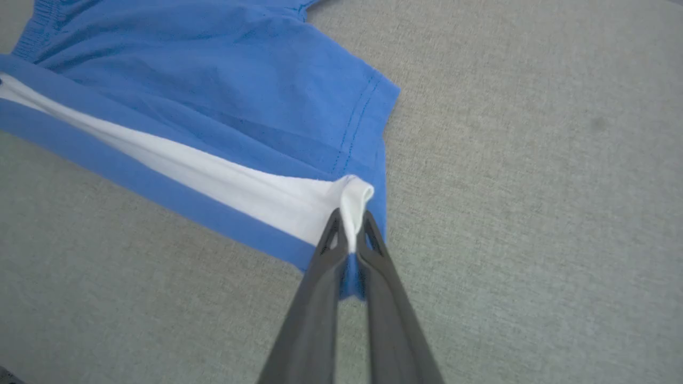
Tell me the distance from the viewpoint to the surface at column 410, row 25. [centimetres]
19.9 centimetres

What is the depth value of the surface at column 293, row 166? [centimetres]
14.9 centimetres

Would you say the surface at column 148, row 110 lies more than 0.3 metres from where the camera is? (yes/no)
No

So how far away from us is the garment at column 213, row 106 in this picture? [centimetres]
16.8 centimetres

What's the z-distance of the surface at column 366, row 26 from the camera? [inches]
7.9 inches

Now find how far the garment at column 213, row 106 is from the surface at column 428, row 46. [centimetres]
15.6 centimetres

